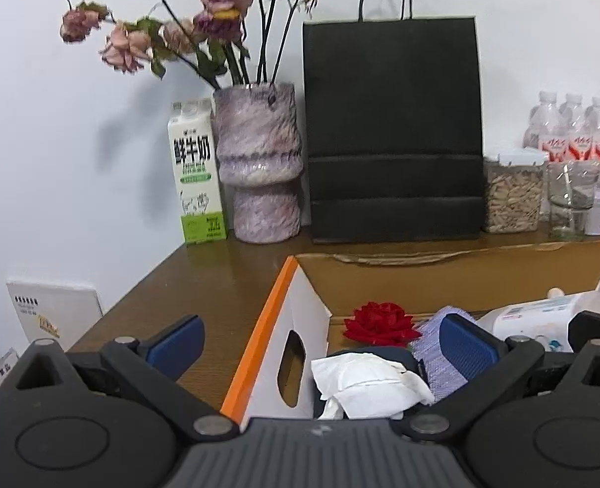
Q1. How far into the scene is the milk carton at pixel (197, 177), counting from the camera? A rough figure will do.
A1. About 58cm

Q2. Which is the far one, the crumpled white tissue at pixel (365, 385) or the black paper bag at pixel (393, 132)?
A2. The black paper bag

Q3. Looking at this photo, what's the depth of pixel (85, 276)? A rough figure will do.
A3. About 83cm

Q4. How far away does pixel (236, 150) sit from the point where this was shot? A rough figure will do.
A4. About 53cm

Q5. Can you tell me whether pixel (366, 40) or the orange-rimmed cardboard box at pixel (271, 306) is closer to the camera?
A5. The orange-rimmed cardboard box at pixel (271, 306)

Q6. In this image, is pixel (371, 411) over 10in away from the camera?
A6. No

